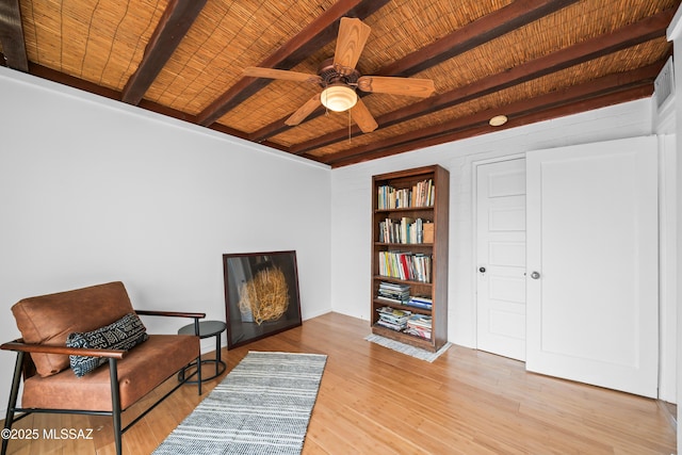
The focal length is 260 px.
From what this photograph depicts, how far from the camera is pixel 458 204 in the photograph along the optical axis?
3072 mm

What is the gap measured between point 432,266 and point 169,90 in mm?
3042

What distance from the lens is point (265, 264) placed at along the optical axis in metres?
3.40

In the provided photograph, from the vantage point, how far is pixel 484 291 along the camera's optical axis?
2879mm

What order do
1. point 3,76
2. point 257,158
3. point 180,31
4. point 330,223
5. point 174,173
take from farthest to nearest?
point 330,223 → point 257,158 → point 174,173 → point 3,76 → point 180,31

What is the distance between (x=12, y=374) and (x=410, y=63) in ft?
11.7

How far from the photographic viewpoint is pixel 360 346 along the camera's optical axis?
9.82ft

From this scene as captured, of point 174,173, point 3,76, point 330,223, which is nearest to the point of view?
point 3,76

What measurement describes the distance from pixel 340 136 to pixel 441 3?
1.81m

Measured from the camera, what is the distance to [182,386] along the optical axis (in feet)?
7.31

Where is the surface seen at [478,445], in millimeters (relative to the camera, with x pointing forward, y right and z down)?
(1610, 841, 1331)

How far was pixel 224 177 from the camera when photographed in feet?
10.0

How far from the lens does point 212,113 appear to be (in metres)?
2.51

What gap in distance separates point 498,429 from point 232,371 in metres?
2.16

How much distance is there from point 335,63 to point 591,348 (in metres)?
2.99

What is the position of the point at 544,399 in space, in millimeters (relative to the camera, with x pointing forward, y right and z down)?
(2051, 1575, 1331)

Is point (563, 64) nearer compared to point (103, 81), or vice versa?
point (563, 64)

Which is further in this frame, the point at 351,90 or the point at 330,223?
the point at 330,223

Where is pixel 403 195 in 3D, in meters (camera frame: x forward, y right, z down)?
(3.22, 0.76, -0.39)

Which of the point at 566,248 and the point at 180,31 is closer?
the point at 180,31

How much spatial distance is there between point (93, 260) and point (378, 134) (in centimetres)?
308

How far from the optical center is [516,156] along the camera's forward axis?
2684mm

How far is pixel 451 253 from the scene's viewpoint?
3117mm
